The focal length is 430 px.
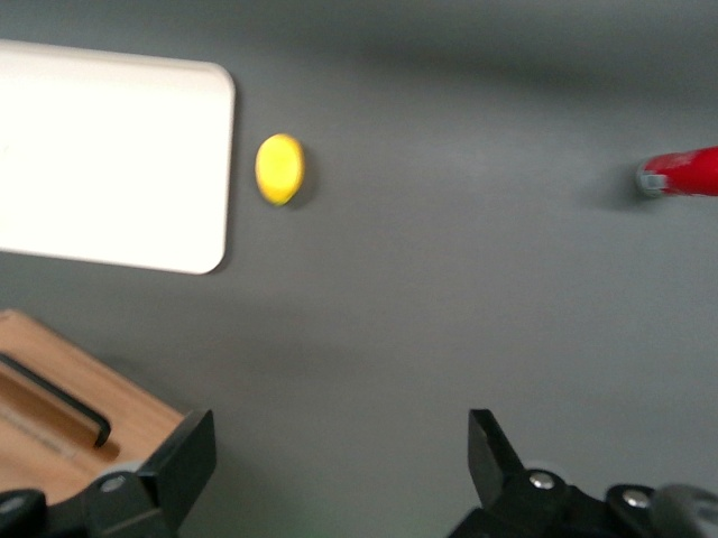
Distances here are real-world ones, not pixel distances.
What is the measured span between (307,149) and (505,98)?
25.9 centimetres

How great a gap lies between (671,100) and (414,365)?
0.473 metres

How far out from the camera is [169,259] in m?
0.588

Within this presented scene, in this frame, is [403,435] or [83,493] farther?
[403,435]

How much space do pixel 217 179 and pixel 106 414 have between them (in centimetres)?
33.5

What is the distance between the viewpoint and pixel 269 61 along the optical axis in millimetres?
546

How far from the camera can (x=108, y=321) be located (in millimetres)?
609

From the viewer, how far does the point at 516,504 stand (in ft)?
0.289

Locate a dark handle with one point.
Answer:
(61, 396)

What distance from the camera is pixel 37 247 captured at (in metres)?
0.592

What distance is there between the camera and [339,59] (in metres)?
0.543

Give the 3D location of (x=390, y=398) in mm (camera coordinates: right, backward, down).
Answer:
(38, -612, 183)

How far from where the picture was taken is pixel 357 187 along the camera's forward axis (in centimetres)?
56.7

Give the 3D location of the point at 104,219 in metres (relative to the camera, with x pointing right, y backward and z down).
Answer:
(-0.353, -0.583, -0.069)

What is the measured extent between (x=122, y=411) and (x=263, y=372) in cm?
18.9

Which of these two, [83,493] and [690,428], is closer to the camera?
[83,493]

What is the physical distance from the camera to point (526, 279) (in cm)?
57.8

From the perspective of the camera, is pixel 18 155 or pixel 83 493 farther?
pixel 18 155
